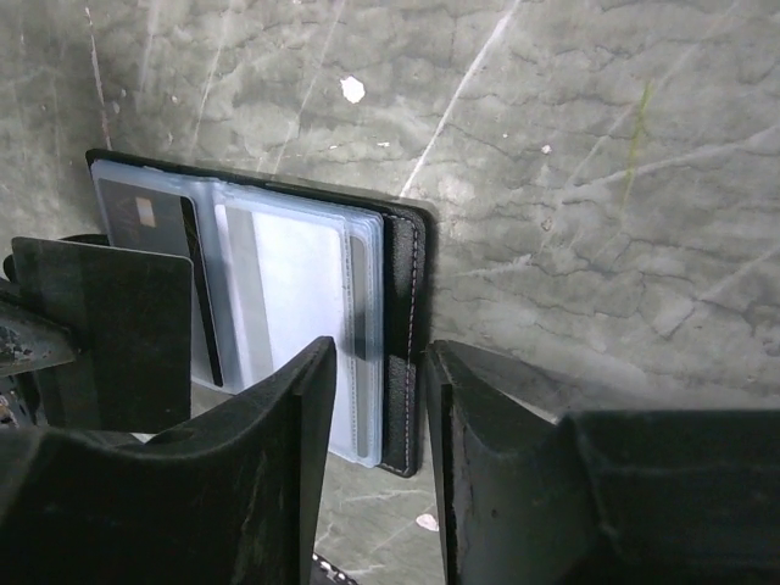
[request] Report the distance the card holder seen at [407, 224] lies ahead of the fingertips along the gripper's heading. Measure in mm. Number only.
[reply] 17
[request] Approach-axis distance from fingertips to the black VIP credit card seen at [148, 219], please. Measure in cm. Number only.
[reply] 5.6
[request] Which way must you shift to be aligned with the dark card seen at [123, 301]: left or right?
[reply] left
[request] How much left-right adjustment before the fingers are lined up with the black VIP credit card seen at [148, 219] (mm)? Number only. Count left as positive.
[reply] 95
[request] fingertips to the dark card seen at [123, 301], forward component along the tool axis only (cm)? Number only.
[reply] 1.9
